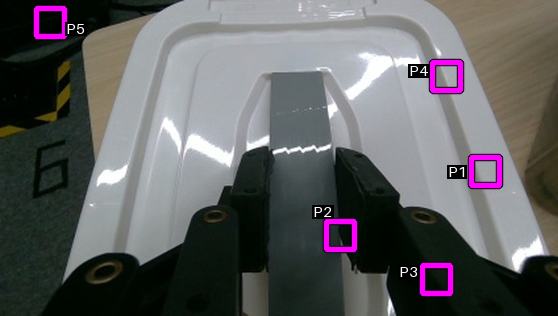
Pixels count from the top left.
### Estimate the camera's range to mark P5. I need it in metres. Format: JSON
{"value_m": 1.306}

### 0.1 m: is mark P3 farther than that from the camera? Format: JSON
{"value": false}

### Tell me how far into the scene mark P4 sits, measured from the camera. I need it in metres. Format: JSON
{"value_m": 0.126}

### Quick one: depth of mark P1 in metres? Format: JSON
{"value_m": 0.102}

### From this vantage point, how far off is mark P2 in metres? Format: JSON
{"value_m": 0.090}

